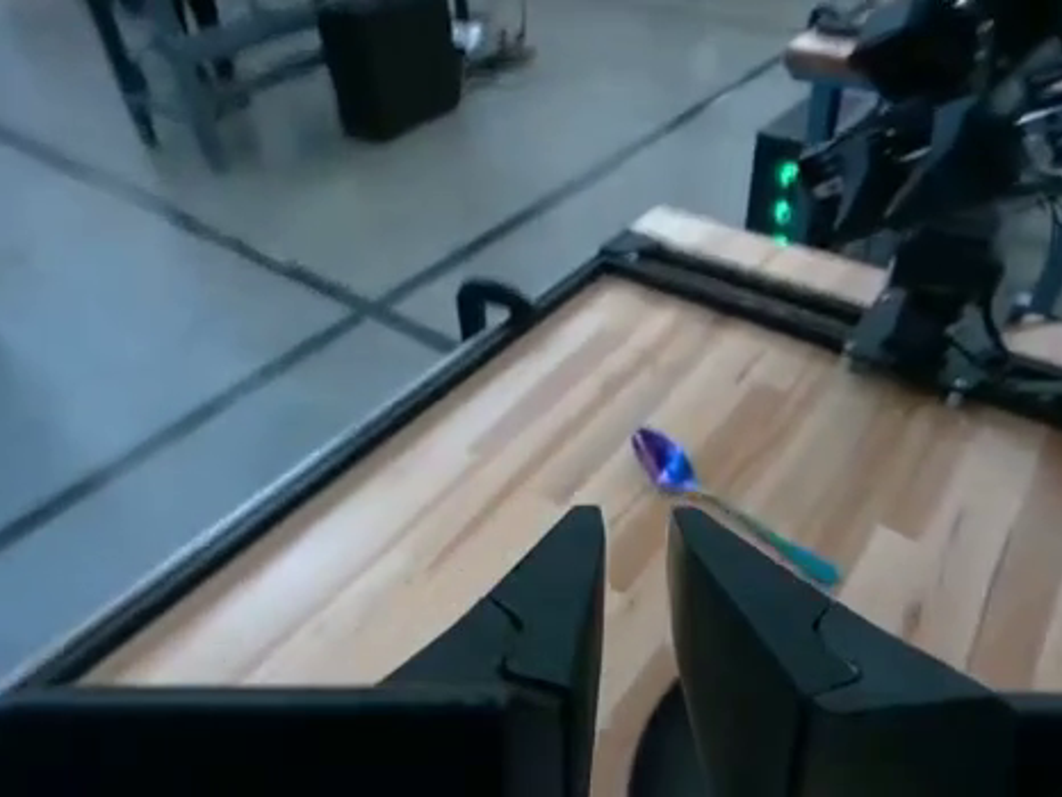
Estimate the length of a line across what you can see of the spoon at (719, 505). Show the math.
Physical span ≈ 20.2 cm
Edges: (631, 437), (820, 584)
Span in pixels = √((820 - 631)² + (584 - 437)²) = 239 px
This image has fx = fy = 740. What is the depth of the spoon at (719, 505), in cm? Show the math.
Distance from the camera = focal length × physical span / span in pixels = 740 × 20.2 / 239 = 62.5 cm
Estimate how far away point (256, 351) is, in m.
2.437
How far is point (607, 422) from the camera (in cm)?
71.4
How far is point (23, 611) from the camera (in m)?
1.694
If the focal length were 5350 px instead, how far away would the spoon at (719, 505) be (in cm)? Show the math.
Distance from the camera = focal length × physical span / span in pixels = 5350 × 20.2 / 239 = 452.2 cm
